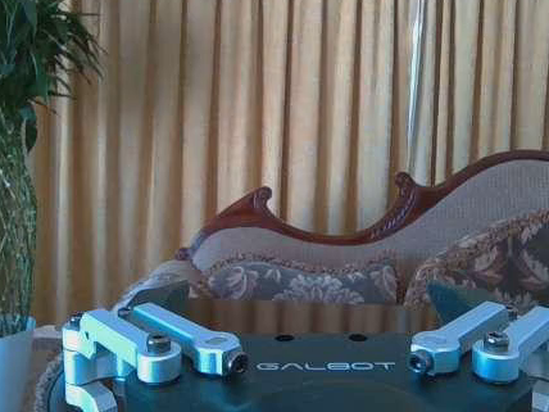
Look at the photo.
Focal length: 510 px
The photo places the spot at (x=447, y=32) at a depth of 8.1 ft.
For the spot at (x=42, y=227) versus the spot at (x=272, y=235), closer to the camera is the spot at (x=272, y=235).
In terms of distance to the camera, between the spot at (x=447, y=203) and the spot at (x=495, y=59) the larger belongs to the spot at (x=495, y=59).
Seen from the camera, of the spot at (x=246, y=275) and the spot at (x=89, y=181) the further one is the spot at (x=89, y=181).
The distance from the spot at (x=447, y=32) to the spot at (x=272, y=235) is 4.6 ft.
